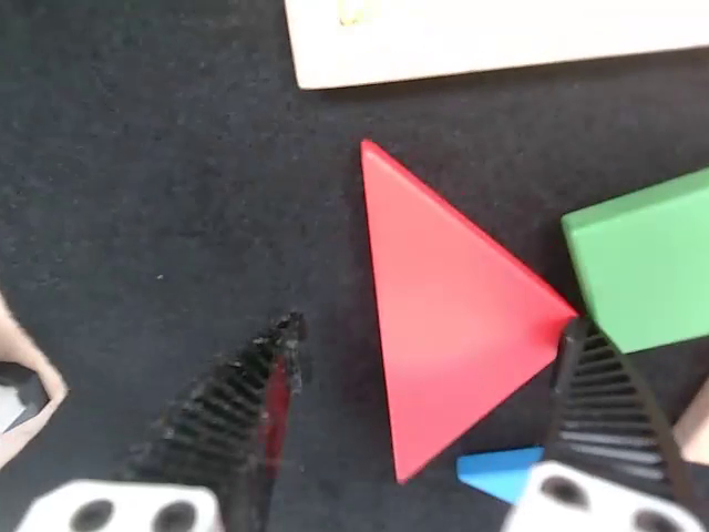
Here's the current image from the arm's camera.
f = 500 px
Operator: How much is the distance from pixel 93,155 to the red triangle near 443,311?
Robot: Around 9.2 cm
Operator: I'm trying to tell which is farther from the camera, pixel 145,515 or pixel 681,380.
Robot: Pixel 681,380
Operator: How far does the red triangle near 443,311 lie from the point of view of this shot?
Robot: Around 11.8 cm
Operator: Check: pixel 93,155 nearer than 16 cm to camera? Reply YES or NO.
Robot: YES
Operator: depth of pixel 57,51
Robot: Around 11.1 cm
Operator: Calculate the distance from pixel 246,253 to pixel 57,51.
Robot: Around 6.1 cm
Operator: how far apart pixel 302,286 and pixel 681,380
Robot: Around 10.0 cm
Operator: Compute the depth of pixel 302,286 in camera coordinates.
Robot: Around 13.1 cm
